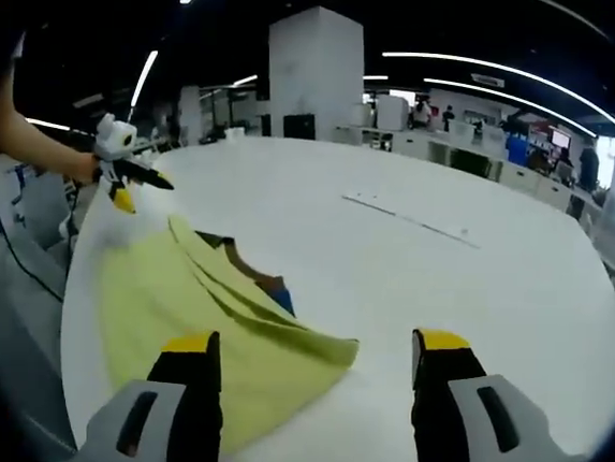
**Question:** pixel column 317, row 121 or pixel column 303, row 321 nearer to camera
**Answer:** pixel column 303, row 321

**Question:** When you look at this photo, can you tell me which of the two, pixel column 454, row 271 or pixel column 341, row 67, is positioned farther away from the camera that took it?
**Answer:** pixel column 341, row 67

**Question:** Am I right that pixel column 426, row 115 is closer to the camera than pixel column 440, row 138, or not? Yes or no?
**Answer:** No.

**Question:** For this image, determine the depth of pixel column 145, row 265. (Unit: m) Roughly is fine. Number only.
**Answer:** 0.3

